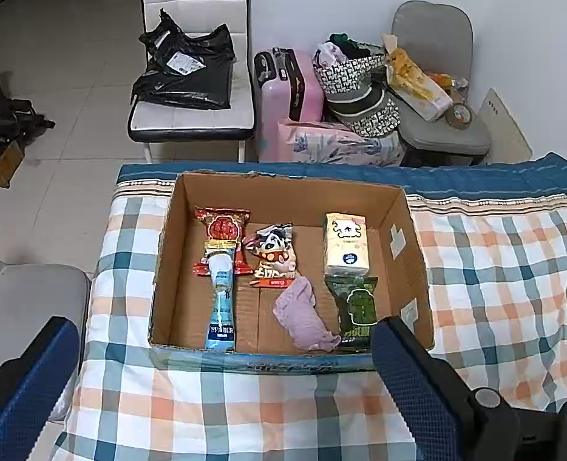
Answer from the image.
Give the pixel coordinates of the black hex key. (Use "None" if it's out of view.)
None
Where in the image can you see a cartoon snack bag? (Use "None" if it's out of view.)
(272, 255)
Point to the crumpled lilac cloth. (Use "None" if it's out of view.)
(303, 322)
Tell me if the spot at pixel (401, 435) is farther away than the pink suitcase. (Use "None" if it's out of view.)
no
